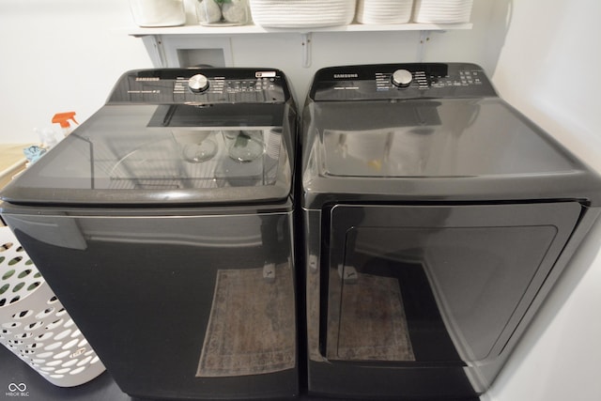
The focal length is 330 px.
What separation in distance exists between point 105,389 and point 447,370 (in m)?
1.37

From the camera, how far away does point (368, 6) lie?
1.11 meters

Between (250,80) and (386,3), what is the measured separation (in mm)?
526

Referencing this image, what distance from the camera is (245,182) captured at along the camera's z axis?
769 mm

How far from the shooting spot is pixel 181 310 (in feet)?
3.13

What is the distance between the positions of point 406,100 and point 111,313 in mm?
1146

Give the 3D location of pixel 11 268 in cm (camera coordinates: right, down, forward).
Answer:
(-114, 27, 129)

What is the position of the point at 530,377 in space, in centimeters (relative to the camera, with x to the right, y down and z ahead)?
(71, 55, 102)

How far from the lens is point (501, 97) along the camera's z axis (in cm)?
118

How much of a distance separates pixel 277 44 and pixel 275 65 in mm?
82

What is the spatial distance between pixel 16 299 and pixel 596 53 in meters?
2.00

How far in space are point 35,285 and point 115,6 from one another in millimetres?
1147

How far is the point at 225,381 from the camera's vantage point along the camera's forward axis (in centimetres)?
118

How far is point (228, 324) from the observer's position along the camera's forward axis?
3.25ft

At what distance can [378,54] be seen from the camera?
54.1 inches

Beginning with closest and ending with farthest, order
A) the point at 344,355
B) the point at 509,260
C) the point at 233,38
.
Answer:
1. the point at 509,260
2. the point at 344,355
3. the point at 233,38

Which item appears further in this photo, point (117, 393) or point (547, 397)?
point (117, 393)

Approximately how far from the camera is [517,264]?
836 millimetres

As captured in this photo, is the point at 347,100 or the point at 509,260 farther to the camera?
the point at 347,100

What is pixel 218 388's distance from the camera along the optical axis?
1.20 meters

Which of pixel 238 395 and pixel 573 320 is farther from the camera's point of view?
pixel 238 395

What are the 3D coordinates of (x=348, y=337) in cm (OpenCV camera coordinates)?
(15, 43, 102)

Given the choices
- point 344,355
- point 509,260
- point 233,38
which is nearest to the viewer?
point 509,260
